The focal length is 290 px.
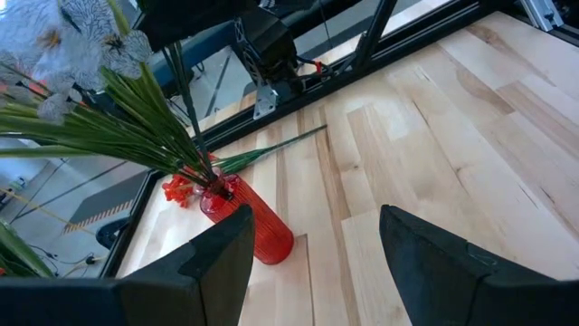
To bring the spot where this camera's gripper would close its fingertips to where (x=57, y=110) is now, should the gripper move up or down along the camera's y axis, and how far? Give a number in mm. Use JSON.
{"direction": "up", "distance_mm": 52}

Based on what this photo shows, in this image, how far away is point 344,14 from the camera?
0.79 meters

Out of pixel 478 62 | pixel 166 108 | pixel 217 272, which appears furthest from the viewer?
pixel 478 62

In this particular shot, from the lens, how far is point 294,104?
0.55 metres

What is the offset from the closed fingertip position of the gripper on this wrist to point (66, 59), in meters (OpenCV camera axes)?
(-0.139, -0.080, 0.055)

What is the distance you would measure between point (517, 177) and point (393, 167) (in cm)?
12.1

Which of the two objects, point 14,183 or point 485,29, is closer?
point 485,29

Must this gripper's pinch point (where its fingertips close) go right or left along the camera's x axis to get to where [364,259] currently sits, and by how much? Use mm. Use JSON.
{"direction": "right", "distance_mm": 62}

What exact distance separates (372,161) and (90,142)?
0.30 metres

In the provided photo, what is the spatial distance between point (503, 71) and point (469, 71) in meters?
0.04

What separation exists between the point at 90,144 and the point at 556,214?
0.36m

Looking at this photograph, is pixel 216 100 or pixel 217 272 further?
pixel 216 100

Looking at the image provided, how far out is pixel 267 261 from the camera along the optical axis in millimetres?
335

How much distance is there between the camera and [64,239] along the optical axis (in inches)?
115.53

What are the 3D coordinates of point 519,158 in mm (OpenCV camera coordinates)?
(222, -8, 283)

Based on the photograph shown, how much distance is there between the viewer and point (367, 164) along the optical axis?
0.38 m

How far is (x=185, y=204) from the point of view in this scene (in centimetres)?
53.0

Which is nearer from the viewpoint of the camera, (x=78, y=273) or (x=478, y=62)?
(x=478, y=62)

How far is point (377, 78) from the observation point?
49.8 cm

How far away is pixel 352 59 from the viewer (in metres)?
0.51

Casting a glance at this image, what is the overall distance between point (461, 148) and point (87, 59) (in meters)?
0.35

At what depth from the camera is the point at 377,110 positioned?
44.0 centimetres

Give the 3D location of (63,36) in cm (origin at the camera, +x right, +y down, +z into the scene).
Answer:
(-12.8, -7.3, 16.3)

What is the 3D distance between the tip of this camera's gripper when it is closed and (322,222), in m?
0.25

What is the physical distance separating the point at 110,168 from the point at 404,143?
13.460ft

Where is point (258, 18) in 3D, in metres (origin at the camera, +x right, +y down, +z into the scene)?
(-0.055, -0.237, 0.470)

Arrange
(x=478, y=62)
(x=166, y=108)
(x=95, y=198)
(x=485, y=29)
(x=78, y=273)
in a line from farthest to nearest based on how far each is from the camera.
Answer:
(x=95, y=198)
(x=78, y=273)
(x=485, y=29)
(x=478, y=62)
(x=166, y=108)
